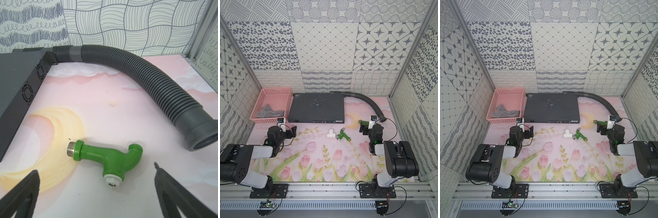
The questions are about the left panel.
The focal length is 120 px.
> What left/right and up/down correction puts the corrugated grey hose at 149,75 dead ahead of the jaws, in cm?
10.4 right, 3.2 up
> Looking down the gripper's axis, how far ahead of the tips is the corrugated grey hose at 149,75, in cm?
17.9
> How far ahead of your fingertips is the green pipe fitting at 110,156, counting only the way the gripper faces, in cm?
5.6
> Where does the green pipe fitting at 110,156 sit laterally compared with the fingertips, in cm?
1.8 right
